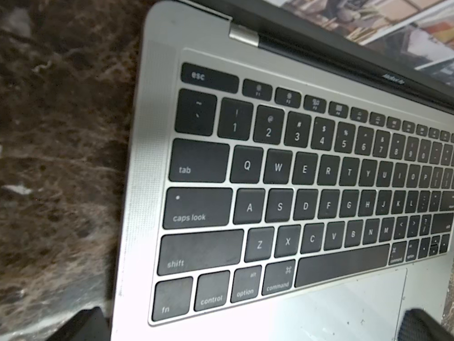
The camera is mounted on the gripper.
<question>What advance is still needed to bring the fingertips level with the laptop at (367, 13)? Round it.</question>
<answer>7cm</answer>
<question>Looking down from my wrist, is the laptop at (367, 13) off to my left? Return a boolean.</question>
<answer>false</answer>
